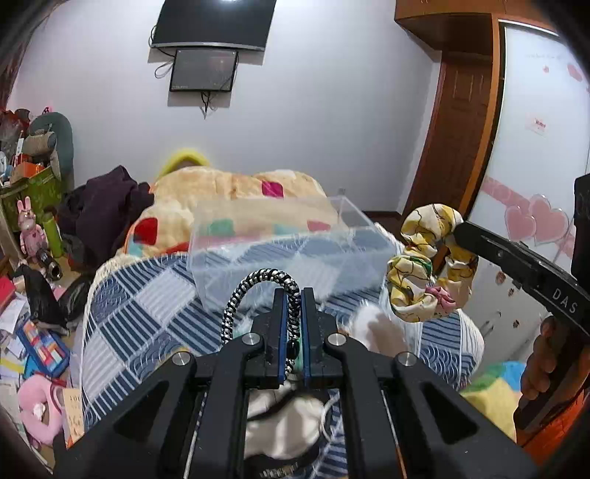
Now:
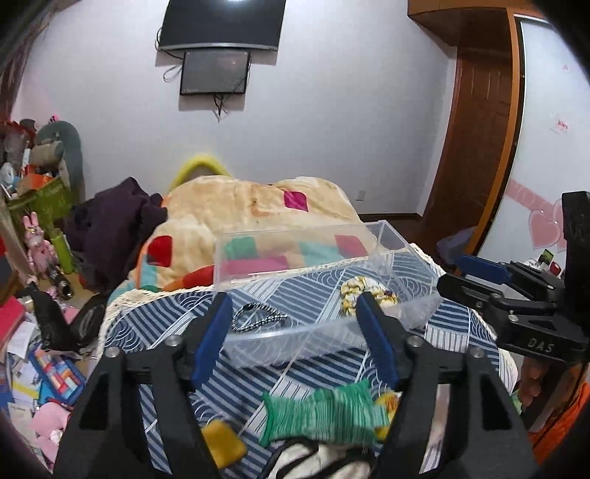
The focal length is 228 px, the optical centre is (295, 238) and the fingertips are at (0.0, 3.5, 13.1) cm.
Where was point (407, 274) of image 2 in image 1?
[366, 245]
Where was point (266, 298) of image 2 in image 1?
[236, 258]
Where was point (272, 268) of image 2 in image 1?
[245, 239]
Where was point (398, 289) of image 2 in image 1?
[355, 255]
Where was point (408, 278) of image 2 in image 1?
[366, 248]
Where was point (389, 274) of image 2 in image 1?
[349, 244]
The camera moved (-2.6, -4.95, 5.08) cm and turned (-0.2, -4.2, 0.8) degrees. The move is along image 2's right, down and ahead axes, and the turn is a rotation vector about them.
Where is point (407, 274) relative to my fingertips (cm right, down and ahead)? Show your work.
Same point in image 1: (366, 245)
Lens distortion: too large to triangulate
Depth ~ 29.2 cm
Right of the camera ~ 15.8 cm
Down from the camera ~ 5.1 cm
Offset = (right, down, depth) - fingertips = (15.8, 5.1, 29.2) - (0.0, 3.5, 13.1) = (15.8, 1.6, 16.1) cm
If I closed now, would that point be between the fingertips? no
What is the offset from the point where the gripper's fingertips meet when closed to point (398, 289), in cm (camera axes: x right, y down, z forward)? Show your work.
Same point in image 1: (355, 255)
Lens distortion: too large to triangulate
Depth ~ 31.0 cm
Right of the camera ~ 15.5 cm
Down from the camera ~ 7.7 cm
Offset = (right, down, depth) - fingertips = (15.5, 7.7, 31.0) - (0.0, 3.5, 13.1) = (15.5, 4.2, 17.9) cm
If I closed now, would that point be between the fingertips? no
